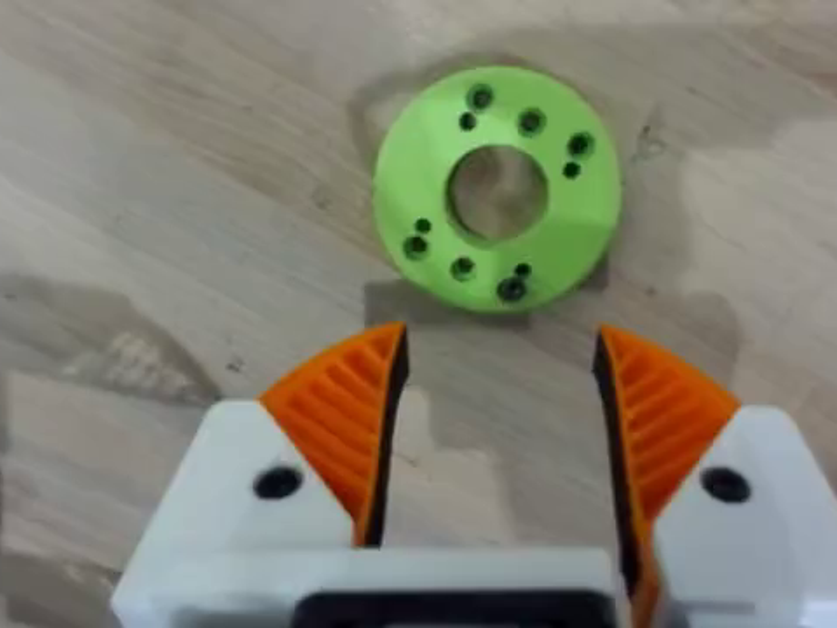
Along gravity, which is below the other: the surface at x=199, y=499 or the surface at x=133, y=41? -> The surface at x=133, y=41 is lower.
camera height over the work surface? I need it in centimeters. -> The camera is at 24.4 centimetres.
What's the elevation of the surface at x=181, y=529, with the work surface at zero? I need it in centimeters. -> Its height is 17.4 centimetres.
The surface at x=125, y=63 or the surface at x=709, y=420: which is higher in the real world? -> The surface at x=709, y=420 is higher.
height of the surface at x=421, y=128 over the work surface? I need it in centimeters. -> It's 1.9 centimetres up.
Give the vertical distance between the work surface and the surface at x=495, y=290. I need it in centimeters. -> Its height is 2.0 centimetres.
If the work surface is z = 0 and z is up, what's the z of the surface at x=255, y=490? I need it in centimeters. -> Its height is 16.6 centimetres.
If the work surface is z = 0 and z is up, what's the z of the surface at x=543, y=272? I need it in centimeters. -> Its height is 1.9 centimetres.
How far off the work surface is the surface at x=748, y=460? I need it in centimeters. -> Its height is 15.8 centimetres.
